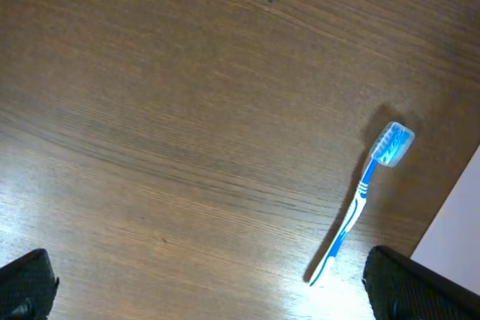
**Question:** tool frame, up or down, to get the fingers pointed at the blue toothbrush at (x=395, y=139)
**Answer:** down

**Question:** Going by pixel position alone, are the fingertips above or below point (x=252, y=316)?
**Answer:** above

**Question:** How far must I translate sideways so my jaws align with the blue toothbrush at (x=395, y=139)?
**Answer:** 15.4 cm to the right

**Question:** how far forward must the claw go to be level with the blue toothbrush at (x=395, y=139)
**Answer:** approximately 18.1 cm

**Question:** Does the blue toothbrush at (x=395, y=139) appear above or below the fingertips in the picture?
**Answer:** above

